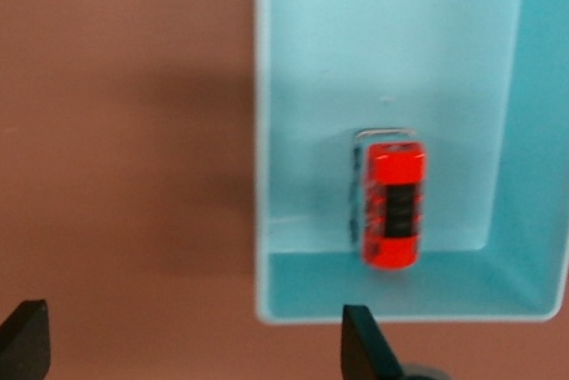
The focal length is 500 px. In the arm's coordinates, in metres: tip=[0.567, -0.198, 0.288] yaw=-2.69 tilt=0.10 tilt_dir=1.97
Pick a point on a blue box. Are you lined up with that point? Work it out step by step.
Blue box: pixel (262, 212)
Going straight down, the gripper lands at: (219, 130)
Error right in the image ≈ 0.034 m
Error up in the image ≈ -0.047 m
Image right, in the arm's axes = (cos(yaw), sin(yaw)) = (cos(-2.69), sin(-2.69)) = (-0.900, -0.436)
Image up, in the arm's axes = (-sin(yaw), cos(yaw)) = (0.436, -0.900)
Move = error right × image right + error up × image up = 0.034 × (-0.900, -0.436) + (-0.047) × (0.436, -0.900) = (-0.051, 0.027) m
Target = tip + move = (0.567, -0.198) + (-0.051, 0.027) = (0.516, -0.171) m
Length of the move = √((-0.051)² + 0.027²) = 0.058 m
Lined up (within 0.02 m)? 0.058 ≥ 0.02, so no
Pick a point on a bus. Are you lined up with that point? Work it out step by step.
Bus: pixel (394, 203)
Going straight down, the gripper lands at: (219, 130)
Error right in the image ≈ 0.147 m
Error up in the image ≈ -0.056 m
Image right, in the arm's axes = (cos(yaw), sin(yaw)) = (cos(-2.69), sin(-2.69)) = (-0.900, -0.436)
Image up, in the arm's axes = (-sin(yaw), cos(yaw)) = (0.436, -0.900)
Move = error right × image right + error up × image up = 0.147 × (-0.900, -0.436) + (-0.056) × (0.436, -0.900) = (-0.157, -0.014) m
Target = tip + move = (0.567, -0.198) + (-0.157, -0.014) = (0.410, -0.212) m
Length of the move = √((-0.157)² + (-0.014)²) = 0.158 m
Lined up (within 0.02 m)? 0.158 ≥ 0.02, so no
